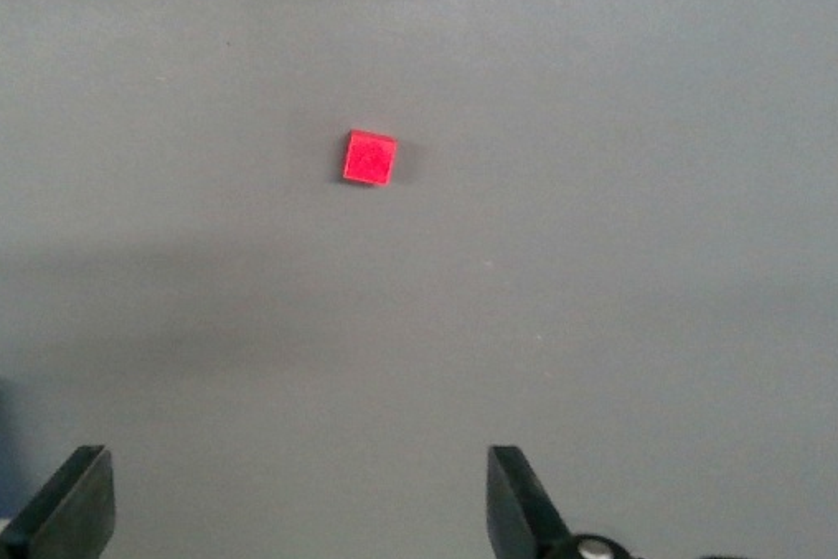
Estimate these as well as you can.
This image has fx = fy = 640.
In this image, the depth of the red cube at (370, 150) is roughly 518 millimeters.
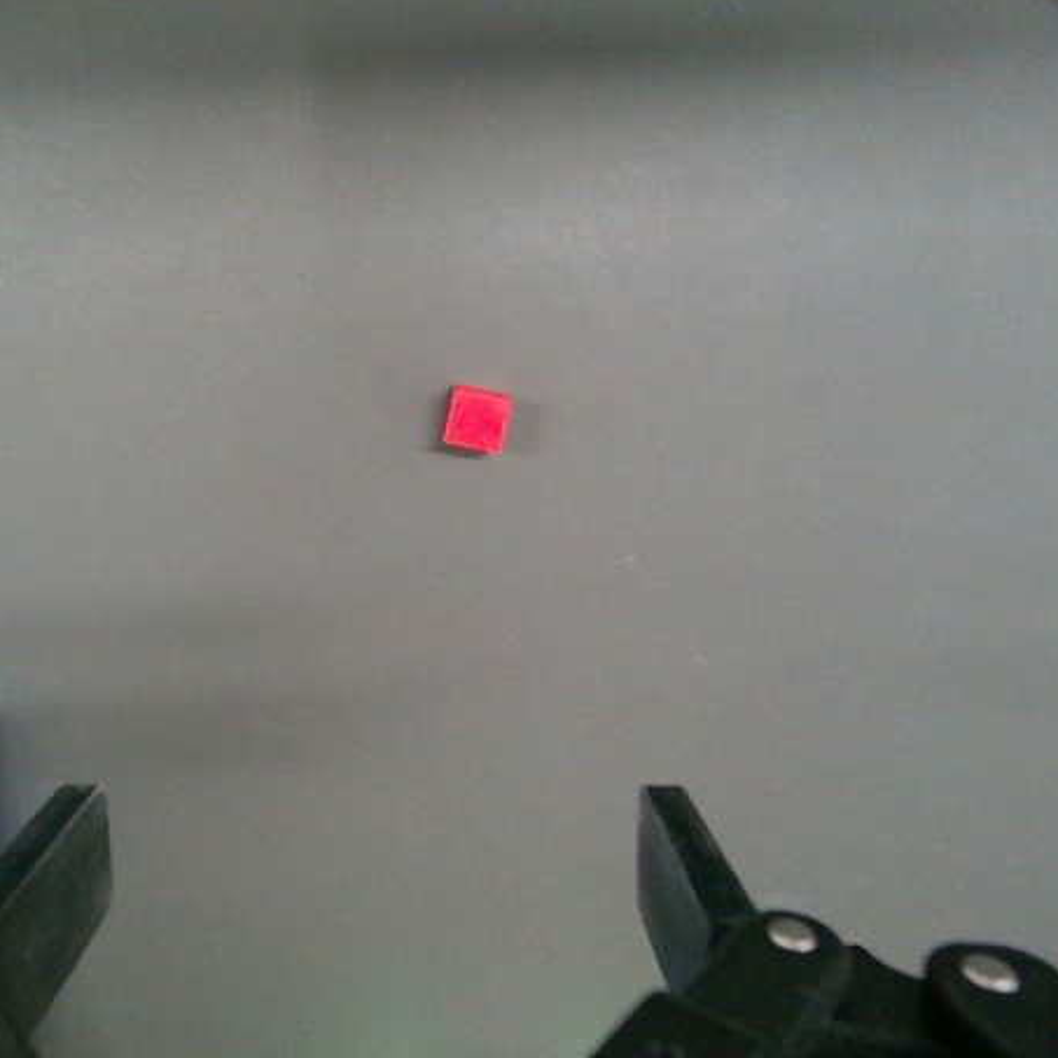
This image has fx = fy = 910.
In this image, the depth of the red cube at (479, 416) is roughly 581 millimeters.
